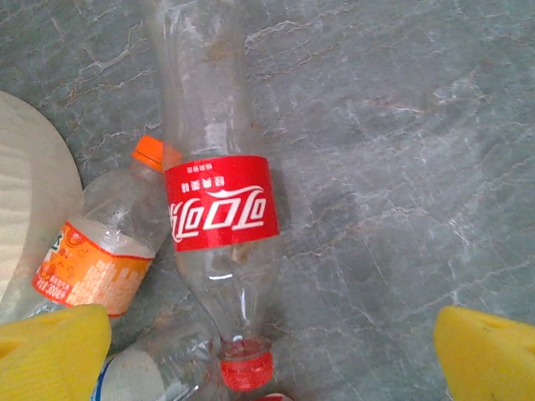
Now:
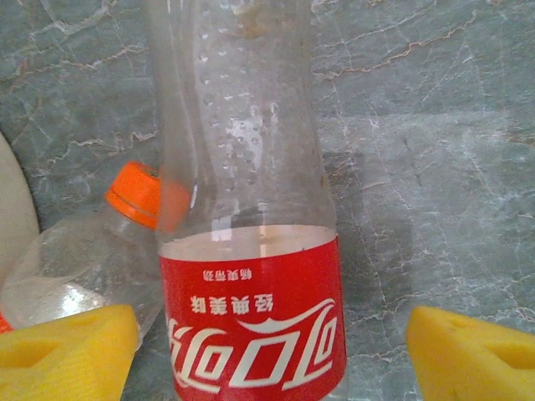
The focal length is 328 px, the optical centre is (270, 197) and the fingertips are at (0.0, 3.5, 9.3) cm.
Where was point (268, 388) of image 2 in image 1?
[224, 229]
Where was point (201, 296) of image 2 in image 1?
[186, 182]
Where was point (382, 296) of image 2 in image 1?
[310, 211]
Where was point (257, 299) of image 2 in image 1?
[215, 179]
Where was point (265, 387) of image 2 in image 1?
[222, 228]
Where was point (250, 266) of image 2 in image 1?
[211, 161]
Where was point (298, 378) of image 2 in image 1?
[241, 224]
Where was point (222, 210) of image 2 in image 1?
[197, 141]
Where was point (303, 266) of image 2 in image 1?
[241, 164]
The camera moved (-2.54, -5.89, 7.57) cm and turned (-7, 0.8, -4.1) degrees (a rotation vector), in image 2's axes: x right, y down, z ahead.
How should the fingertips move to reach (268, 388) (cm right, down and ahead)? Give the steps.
Same point in image 1: (224, 229)
Lens distortion: small
With the camera's turn undone = (224, 229) rotated by (7, -0.8, 4.1) degrees = (219, 185)
Parallax in y = 185 - 388 = -203 px
Pixels from centre = 185 - 197 = -12 px
Depth = (focal length · move down - pixels from centre · move ahead) / parallax = (328 · (-5.89) - (-12) · 7.57) / (-203) = (-1931.92 - (-90.84)) / (-203) = -1841.08 / (-203) = 9.1 cm
Right of the camera = (x - centre x) · depth / focal length = (268 - 270) · 9.1 / 328 = -0.1 cm
Down from the camera = (y - centre y) · depth / focal length = (388 - 197) · 9.1 / 328 = 5.3 cm
Offset = (right, down, depth) - fingertips = (-0.1, 5.3, 9.1) - (0.0, 3.5, 9.3) = (-0.1, 1.8, -0.2) cm
Between the fingers? maybe
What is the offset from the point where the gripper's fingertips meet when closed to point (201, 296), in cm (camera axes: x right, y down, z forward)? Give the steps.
Same point in image 1: (186, 182)
Lens distortion: small
With the camera's turn undone = (186, 182) rotated by (7, -0.8, 4.1) degrees = (183, 135)
Parallax in y = 135 - 296 = -161 px
Pixels from centre = 135 - 197 = -62 px
Depth = (focal length · move down - pixels from centre · move ahead) / parallax = (328 · (-5.89) - (-62) · 7.57) / (-161) = (-1931.92 - (-469.34)) / (-161) = -1462.58 / (-161) = 9.1 cm
Right of the camera = (x - centre x) · depth / focal length = (201 - 270) · 9.1 / 328 = -1.9 cm
Down from the camera = (y - centre y) · depth / focal length = (296 - 197) · 9.1 / 328 = 2.7 cm
Offset = (right, down, depth) - fingertips = (-1.9, 2.7, 9.1) - (0.0, 3.5, 9.3) = (-1.9, -0.8, -0.2) cm
Between the fingers? yes
